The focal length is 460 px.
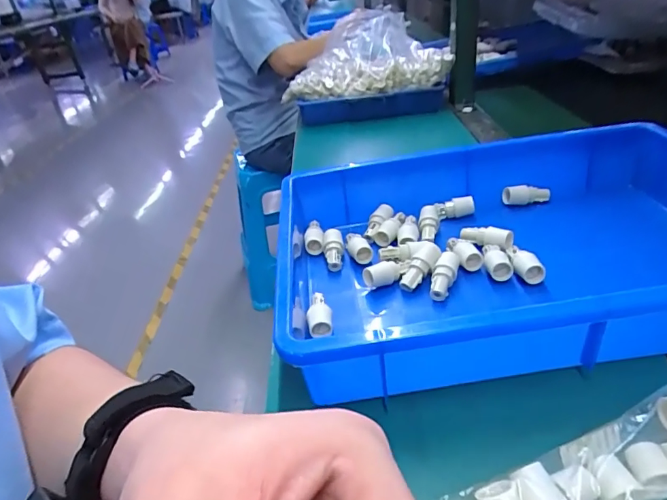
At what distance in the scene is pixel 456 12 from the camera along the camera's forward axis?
77.9 centimetres

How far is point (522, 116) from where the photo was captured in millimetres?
1105

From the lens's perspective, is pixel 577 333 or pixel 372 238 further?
pixel 372 238

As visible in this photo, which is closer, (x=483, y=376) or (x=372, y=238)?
(x=483, y=376)

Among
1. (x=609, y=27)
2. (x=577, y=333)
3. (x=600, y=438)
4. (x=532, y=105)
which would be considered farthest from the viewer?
(x=532, y=105)

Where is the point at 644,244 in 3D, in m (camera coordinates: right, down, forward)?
(0.343, -0.006, 0.509)

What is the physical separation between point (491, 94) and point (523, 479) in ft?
3.145

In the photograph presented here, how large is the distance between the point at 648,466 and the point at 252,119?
48.05 inches

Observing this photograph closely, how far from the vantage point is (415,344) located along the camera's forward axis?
29.5 centimetres

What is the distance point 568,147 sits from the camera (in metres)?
0.529

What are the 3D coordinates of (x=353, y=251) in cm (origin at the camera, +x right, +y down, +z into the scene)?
(2.1, 0.2, 48.3)

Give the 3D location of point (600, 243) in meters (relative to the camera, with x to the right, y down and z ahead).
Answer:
(0.304, -0.007, 0.524)

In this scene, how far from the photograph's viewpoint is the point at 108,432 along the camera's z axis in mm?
175

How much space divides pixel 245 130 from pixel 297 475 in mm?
1342

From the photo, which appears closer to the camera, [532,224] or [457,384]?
[457,384]

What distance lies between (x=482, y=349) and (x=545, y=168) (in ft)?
1.081

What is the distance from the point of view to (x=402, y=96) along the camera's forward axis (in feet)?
3.030

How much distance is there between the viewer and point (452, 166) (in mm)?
535

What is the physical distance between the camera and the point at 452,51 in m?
0.881

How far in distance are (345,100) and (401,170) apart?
0.432 m

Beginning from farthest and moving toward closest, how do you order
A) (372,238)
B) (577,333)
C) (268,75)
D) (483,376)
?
1. (268,75)
2. (372,238)
3. (483,376)
4. (577,333)

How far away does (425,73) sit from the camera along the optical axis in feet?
2.863

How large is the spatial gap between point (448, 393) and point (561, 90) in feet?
3.216
